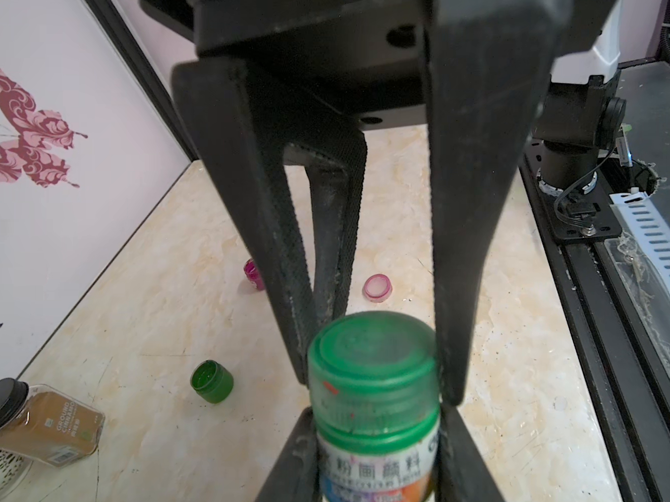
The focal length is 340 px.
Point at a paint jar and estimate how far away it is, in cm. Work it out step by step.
Pixel: (374, 391)
Edge pixels: (315, 420), (439, 413)
Size in the image = √((439 − 315)² + (420 − 413)²) = 124 px
True size ≈ 2.9 cm
Distance = focal length × true size ÷ size in the image = 340 × 2.9 ÷ 124 = 8.0 cm
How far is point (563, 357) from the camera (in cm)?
31.6
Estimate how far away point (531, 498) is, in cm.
25.5
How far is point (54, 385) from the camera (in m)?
0.443
